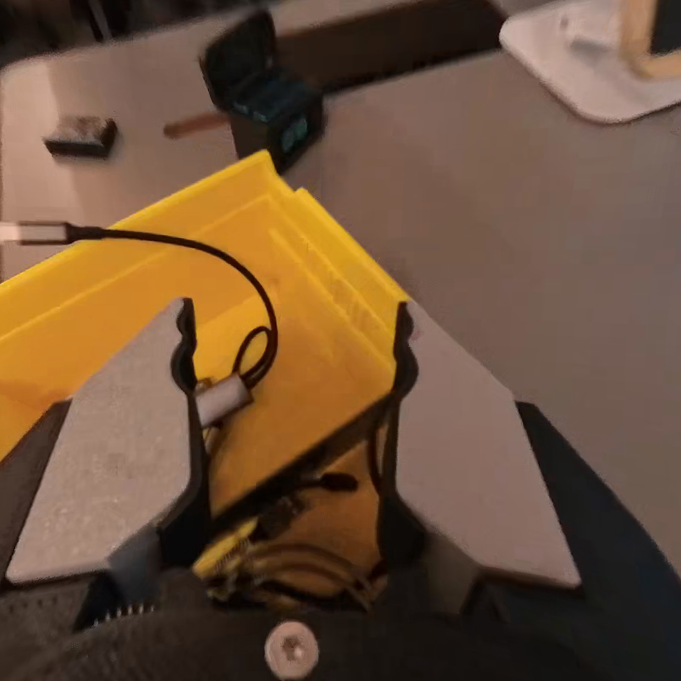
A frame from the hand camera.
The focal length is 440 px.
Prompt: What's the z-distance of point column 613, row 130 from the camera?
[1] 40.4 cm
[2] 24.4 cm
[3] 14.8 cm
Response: [1] 40.4 cm

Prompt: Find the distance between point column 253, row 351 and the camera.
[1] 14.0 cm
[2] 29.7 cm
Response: [2] 29.7 cm

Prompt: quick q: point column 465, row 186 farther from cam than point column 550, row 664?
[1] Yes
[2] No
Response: [1] Yes

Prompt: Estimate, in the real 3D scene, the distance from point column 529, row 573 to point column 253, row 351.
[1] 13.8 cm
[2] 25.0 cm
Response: [2] 25.0 cm

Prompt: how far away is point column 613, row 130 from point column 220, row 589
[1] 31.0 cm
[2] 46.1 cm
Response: [2] 46.1 cm

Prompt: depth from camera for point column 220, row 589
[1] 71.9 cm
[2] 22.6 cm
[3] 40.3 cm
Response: [2] 22.6 cm

